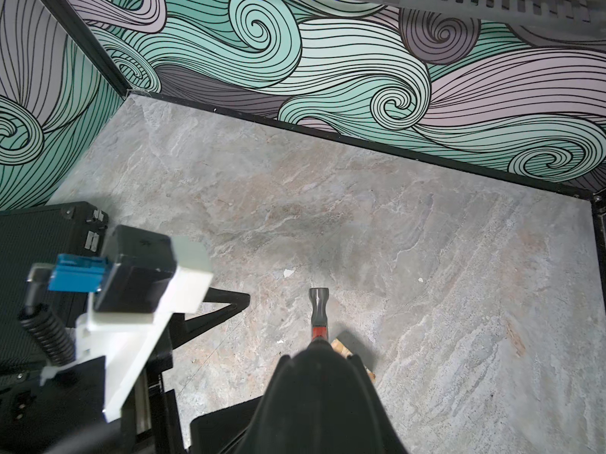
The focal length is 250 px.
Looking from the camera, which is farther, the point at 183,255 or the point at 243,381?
the point at 243,381

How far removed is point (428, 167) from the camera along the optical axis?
1.842 ft

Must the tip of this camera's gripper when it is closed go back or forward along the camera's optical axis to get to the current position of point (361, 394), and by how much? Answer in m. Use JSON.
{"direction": "back", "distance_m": 0.022}

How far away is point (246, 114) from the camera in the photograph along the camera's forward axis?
664 millimetres

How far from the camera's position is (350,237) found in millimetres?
509

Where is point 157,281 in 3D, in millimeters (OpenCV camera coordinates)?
(-72, 25, 131)

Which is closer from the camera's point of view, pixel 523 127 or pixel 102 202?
pixel 523 127

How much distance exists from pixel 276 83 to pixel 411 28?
0.289 metres

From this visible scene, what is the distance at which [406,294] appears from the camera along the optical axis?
1.511 feet

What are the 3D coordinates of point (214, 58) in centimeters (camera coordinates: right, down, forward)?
(-19.4, -34.7, 56.8)

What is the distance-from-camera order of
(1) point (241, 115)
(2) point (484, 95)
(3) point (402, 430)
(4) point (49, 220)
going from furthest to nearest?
(1) point (241, 115) > (4) point (49, 220) > (2) point (484, 95) > (3) point (402, 430)

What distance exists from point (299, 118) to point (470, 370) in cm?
59.4

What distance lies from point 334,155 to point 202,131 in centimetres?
32.9

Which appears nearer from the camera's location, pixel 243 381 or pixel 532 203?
pixel 243 381

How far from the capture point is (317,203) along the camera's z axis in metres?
0.543

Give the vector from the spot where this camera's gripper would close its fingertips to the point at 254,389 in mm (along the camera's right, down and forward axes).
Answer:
(-83, 195, 323)

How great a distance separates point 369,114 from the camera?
1.828 ft

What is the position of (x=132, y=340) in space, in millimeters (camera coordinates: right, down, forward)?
(-94, 58, 146)

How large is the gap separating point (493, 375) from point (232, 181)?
1.950 feet

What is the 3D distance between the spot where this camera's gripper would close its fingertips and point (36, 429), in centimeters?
15.3

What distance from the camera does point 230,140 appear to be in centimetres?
62.3

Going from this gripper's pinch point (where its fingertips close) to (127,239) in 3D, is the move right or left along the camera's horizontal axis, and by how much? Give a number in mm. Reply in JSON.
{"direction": "left", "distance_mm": 89}

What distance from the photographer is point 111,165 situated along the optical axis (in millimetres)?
612

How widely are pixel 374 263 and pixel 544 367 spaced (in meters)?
0.313

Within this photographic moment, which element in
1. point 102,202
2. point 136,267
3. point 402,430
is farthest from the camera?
point 102,202

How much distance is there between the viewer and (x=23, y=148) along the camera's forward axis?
0.579m

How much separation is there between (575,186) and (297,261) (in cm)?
63.2
